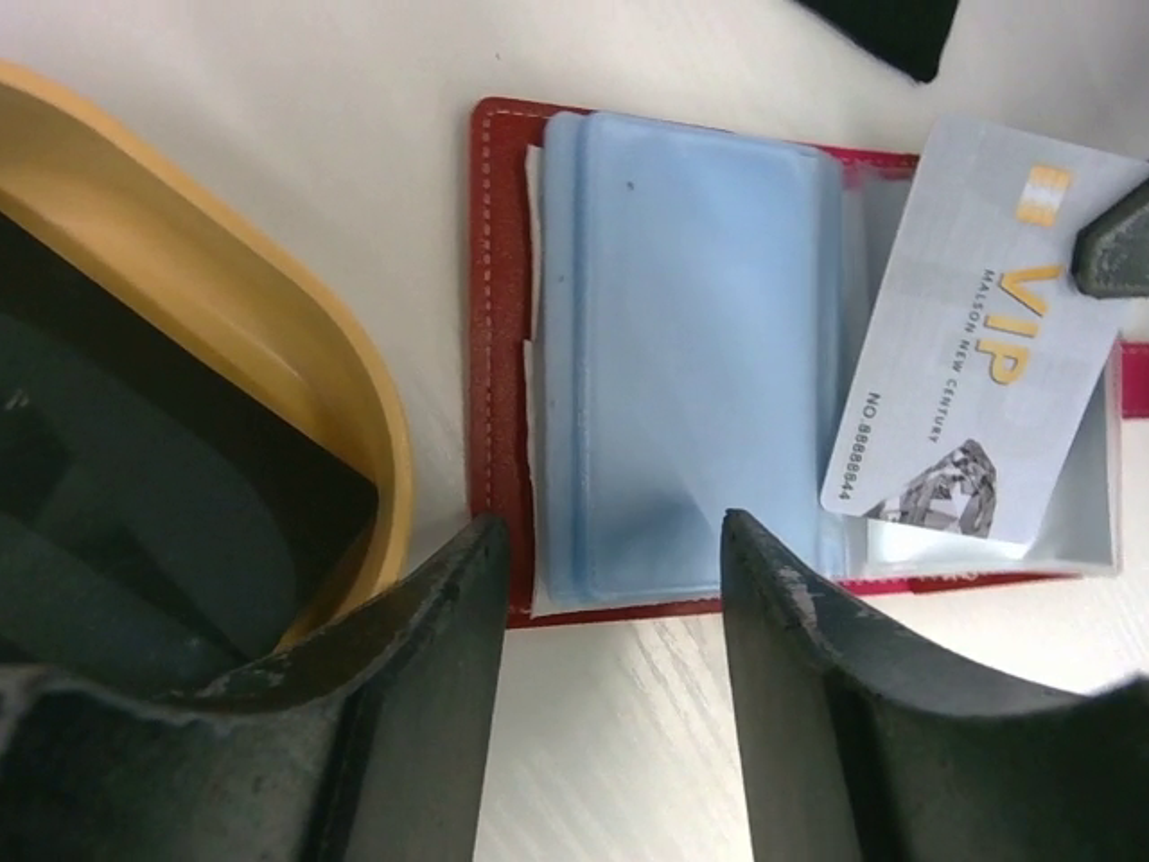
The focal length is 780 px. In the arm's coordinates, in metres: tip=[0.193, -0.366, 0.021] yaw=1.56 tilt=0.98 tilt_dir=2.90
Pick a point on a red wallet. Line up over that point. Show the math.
Red wallet: at (512, 126)
Where the gripper would land: (608, 529)
Error right in the picture: about -0.019 m
Error up in the picture: about 0.080 m
Picture right, in the arm's axes = (cos(yaw), sin(yaw)) = (cos(1.56), sin(1.56)) = (0.011, 1.000)
Picture up, in the arm's axes = (-sin(yaw), cos(yaw)) = (-1.000, 0.011)
Move = error right * picture right + error up * picture up = -0.019 * (0.011, 1.000) + 0.080 * (-1.000, 0.011) = (-0.080, -0.018) m
Target = tip + move = (0.193, -0.366) + (-0.080, -0.018) = (0.113, -0.384) m
Distance to move = sqrt((-0.080)^2 + (-0.018)^2) = 0.082 m
Lined up already (within 0.02 m)? 0.082 >= 0.02, so no
